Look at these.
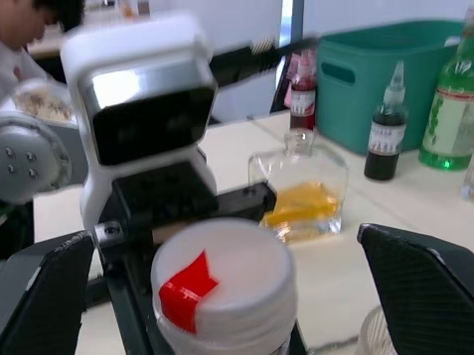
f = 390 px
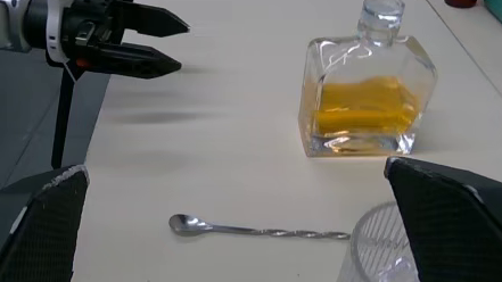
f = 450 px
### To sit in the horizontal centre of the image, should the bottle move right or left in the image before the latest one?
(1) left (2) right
1

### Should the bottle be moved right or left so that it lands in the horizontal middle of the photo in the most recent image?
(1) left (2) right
1

